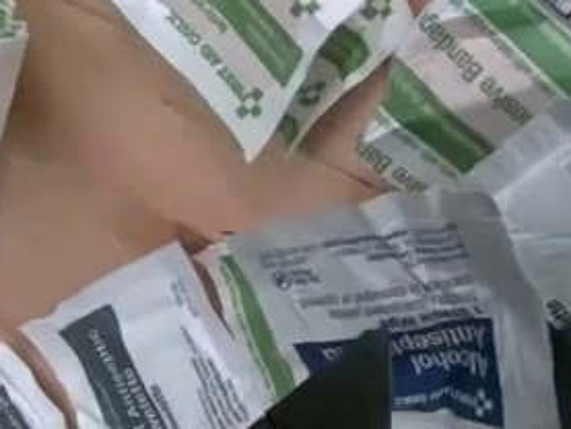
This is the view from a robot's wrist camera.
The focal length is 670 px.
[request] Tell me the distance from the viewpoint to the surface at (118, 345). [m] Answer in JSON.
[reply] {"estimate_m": 0.155}
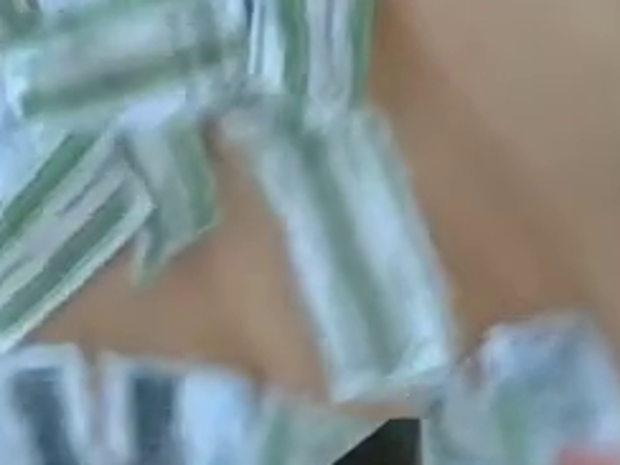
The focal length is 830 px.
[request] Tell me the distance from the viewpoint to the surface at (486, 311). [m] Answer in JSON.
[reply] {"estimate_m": 0.213}
